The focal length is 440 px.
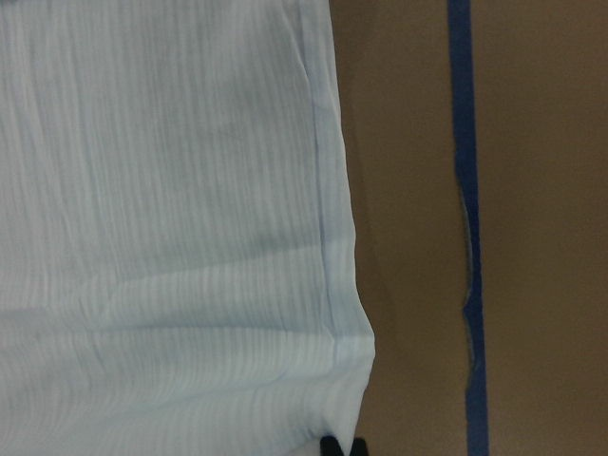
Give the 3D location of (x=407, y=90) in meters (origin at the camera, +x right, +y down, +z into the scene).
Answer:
(0.046, -0.062, 0.199)

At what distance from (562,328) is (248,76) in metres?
0.186

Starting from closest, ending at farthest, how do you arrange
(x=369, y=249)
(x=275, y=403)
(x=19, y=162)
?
(x=275, y=403) → (x=369, y=249) → (x=19, y=162)

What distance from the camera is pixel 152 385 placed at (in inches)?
9.13

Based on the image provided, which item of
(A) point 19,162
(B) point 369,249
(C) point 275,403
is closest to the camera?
(C) point 275,403

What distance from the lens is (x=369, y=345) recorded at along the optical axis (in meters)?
0.210

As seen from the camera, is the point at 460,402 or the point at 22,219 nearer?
the point at 460,402

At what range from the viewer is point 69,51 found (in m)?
0.223

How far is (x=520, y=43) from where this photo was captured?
0.190 meters

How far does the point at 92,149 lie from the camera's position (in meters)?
0.225

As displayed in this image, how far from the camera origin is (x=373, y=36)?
19.9 centimetres

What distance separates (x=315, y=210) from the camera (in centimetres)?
21.0

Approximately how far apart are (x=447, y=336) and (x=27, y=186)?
0.228m

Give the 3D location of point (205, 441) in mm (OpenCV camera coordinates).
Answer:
(-44, 96, 196)

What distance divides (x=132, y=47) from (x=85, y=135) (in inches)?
1.98

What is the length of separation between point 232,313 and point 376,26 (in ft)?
0.503

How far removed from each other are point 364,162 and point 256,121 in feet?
0.181

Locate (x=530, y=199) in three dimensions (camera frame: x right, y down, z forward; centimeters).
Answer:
(10.0, -1.2, 19.6)

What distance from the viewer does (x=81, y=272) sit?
23.2 centimetres

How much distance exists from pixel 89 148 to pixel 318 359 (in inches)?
6.20

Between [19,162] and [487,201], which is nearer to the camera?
[487,201]

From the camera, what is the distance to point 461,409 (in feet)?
0.687

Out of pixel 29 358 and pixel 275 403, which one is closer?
pixel 275 403
